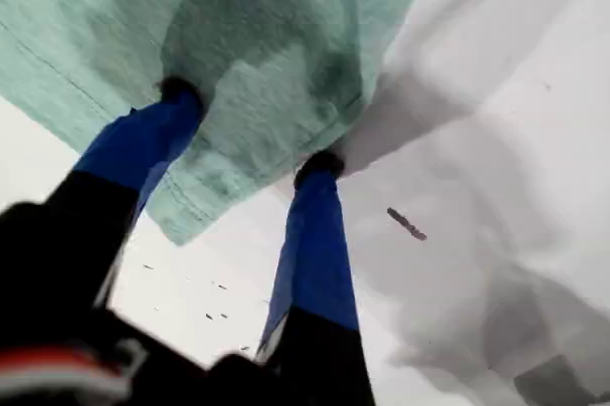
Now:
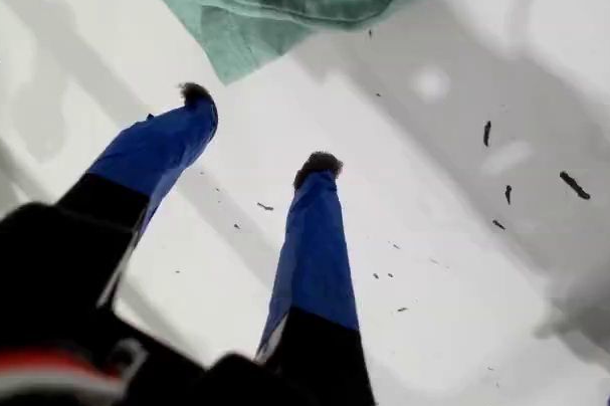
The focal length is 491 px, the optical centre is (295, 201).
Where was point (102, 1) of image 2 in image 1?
out of view
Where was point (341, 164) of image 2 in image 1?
hidden
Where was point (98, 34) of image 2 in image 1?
out of view
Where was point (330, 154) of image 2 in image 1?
hidden
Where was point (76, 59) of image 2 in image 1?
out of view
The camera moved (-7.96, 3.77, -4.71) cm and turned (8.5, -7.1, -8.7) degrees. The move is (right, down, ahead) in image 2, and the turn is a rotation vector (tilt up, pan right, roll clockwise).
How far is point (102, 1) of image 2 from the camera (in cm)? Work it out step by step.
Same point in image 1: out of view, so can't triangulate
Depth ~ 25.6 cm
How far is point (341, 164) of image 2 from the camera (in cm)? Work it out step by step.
Same point in image 1: hidden, so can't triangulate
Depth ~ 24.6 cm
